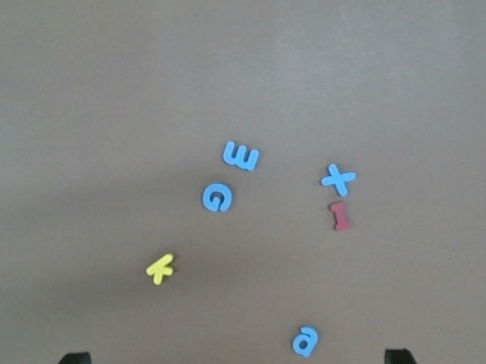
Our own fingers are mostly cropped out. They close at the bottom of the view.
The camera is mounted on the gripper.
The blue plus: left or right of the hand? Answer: right
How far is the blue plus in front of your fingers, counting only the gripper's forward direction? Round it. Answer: 39 cm
